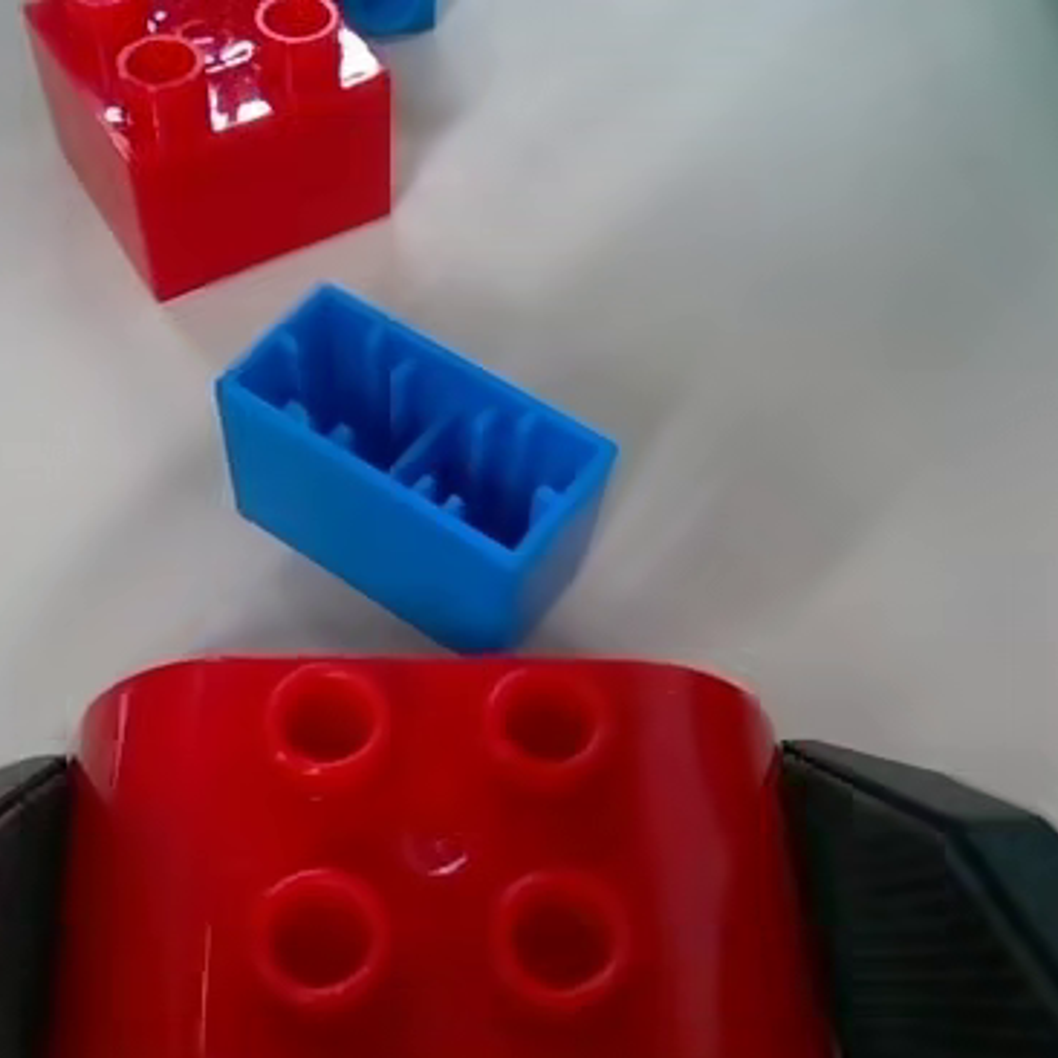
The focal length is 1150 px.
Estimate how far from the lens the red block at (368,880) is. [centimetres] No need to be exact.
8 cm

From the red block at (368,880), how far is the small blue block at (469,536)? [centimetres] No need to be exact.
3 cm

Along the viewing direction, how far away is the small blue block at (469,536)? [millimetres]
96 mm

